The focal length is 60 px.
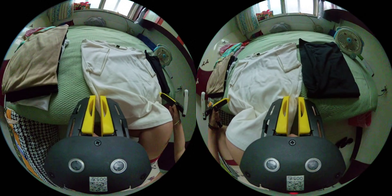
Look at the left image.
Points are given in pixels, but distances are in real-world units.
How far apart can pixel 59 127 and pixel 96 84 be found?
68.5 cm

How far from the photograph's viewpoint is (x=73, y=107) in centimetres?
18.0

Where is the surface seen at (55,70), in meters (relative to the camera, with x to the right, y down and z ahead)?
(-0.149, -0.099, 0.144)

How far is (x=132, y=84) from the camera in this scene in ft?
0.71

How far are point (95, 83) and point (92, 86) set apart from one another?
0.038 feet

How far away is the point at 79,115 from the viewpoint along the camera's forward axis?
3.14 inches

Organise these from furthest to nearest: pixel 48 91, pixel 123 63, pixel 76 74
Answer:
1. pixel 123 63
2. pixel 76 74
3. pixel 48 91

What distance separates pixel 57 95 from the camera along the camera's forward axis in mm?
170

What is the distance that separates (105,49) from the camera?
24.1cm

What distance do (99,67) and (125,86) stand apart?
12.7 cm

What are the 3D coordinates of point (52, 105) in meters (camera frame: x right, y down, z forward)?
(-0.163, 0.021, 0.162)

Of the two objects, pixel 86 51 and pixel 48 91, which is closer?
pixel 48 91

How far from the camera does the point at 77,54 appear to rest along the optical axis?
20.3 cm

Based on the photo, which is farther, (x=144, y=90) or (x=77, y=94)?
(x=144, y=90)

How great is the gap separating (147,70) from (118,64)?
0.23 metres

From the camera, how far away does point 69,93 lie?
17.9 centimetres

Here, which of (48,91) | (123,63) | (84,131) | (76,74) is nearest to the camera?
(84,131)

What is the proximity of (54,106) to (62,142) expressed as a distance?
0.17m

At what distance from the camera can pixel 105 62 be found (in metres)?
0.22

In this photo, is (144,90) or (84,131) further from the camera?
(144,90)

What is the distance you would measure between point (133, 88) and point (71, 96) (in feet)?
0.78

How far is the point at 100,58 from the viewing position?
21.7cm

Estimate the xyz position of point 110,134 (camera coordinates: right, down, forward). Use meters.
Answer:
(0.014, 0.044, 0.062)
